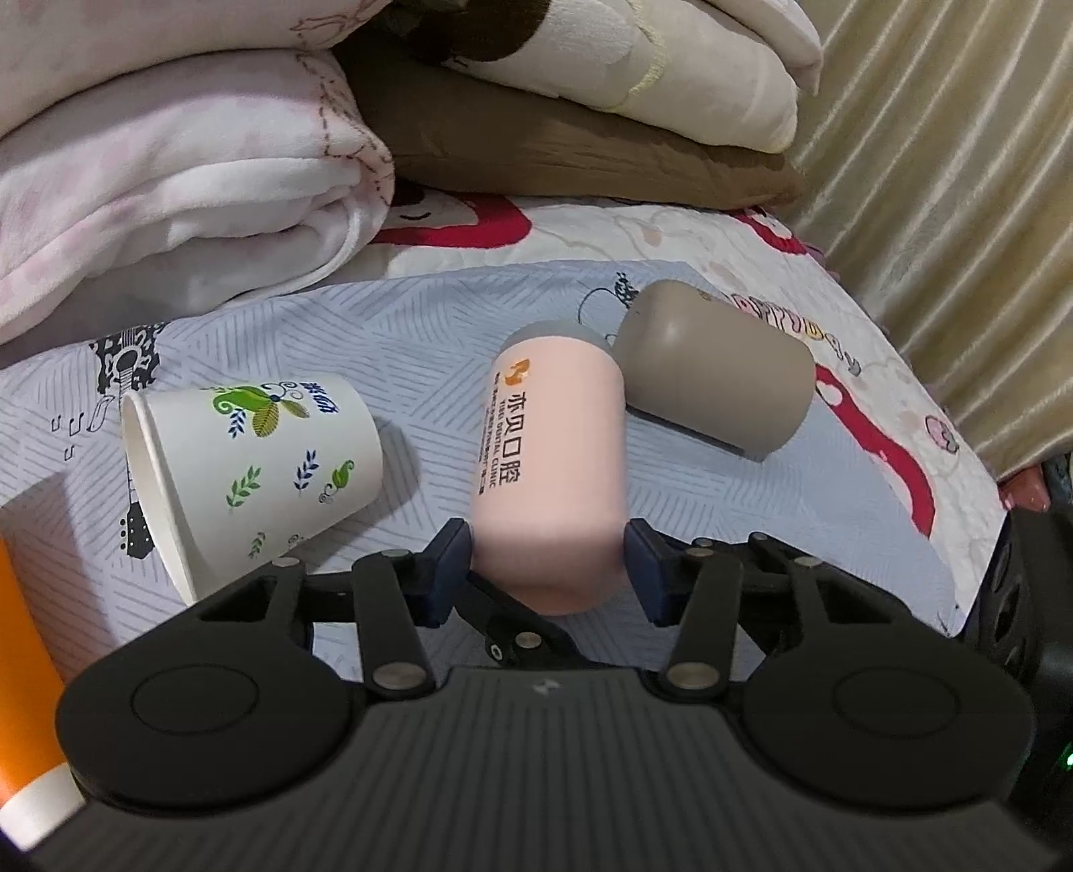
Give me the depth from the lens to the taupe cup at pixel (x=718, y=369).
approx. 25.1 centimeters

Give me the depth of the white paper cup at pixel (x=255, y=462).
approx. 12.6 centimeters

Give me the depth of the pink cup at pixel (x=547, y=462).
approx. 15.6 centimeters

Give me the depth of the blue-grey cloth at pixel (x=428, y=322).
approx. 27.4 centimeters

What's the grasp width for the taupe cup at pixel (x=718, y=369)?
approx. 7.5 centimeters

